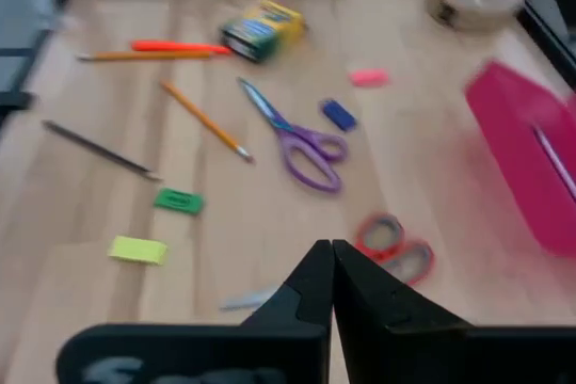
From the camera's view, is it false that the red scissors is to the left of the gripper?
(A) no
(B) yes
B
Moving the red scissors which way, left or right, would make it less off-centre in the picture?
(A) right
(B) left
B
